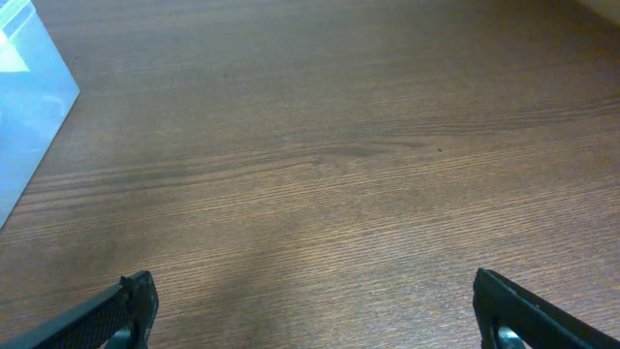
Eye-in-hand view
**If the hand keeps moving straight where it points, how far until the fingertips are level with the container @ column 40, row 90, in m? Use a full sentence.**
Along the gripper's pointing direction, the container @ column 40, row 90 lies ahead of the fingertips by 0.197 m.

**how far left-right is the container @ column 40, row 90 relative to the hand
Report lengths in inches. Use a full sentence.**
Lining my fingers up with the container @ column 40, row 90 takes a sideways move of 9.0 in to the left.

